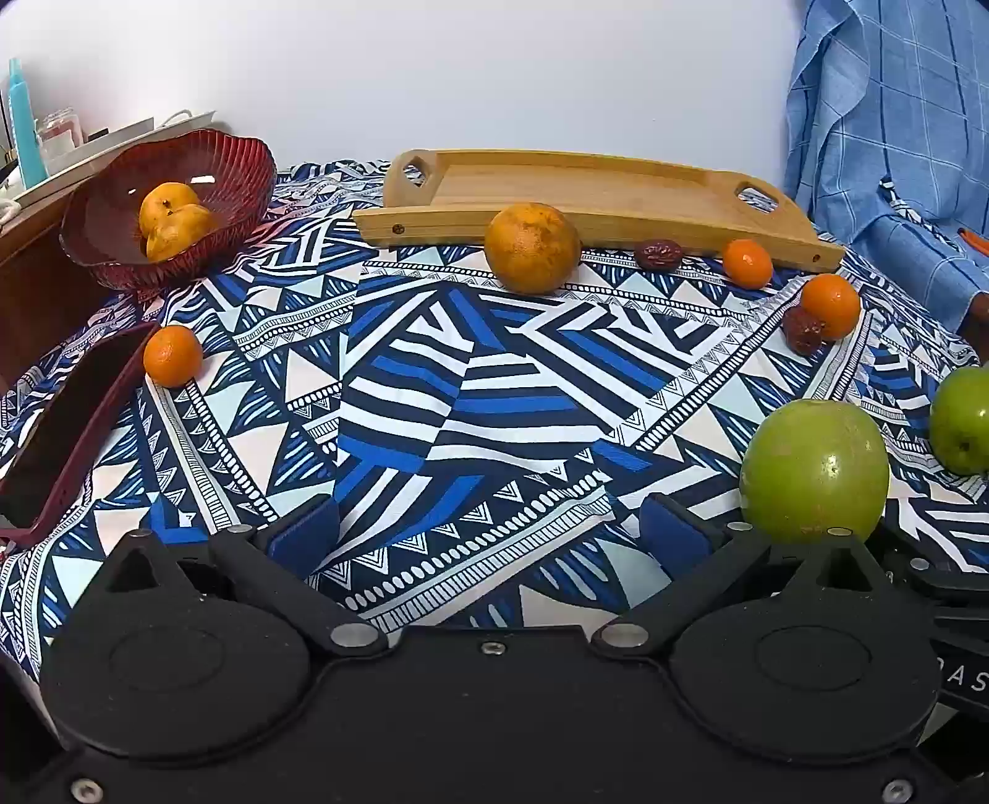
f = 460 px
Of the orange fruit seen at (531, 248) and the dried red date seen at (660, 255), the dried red date is less tall.
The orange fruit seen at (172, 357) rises 1 in from the work surface.
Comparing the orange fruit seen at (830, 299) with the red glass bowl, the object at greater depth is the red glass bowl.
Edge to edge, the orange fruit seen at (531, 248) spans 2 in.
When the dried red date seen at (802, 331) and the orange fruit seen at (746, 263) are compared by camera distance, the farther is the orange fruit.
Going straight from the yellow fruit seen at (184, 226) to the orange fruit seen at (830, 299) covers 18 in.
